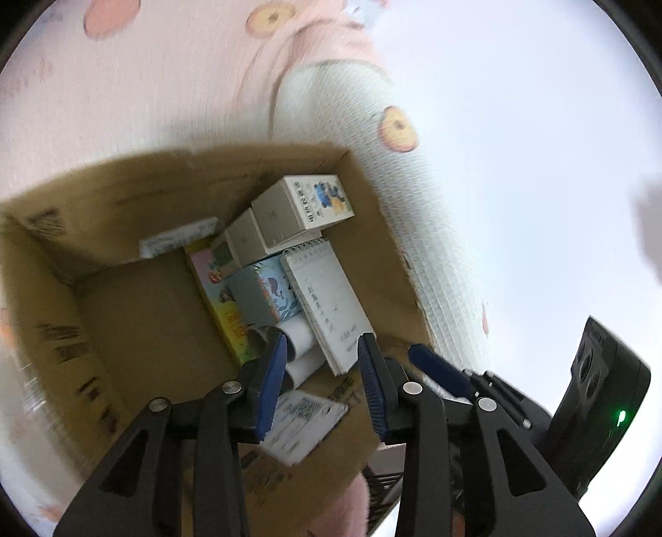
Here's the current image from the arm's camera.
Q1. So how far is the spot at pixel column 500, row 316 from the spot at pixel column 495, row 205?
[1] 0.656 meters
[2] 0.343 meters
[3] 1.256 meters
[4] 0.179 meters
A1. 4

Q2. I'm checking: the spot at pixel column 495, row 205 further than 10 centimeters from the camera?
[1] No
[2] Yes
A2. 2

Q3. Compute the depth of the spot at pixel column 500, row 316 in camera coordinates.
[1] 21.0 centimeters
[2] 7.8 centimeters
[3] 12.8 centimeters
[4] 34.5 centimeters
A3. 4

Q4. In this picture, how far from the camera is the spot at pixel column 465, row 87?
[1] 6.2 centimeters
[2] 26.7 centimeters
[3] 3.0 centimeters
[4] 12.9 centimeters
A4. 2

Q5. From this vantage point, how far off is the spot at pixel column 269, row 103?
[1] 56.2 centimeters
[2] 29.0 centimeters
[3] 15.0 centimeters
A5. 2

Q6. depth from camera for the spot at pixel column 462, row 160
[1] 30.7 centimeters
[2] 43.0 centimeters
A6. 1

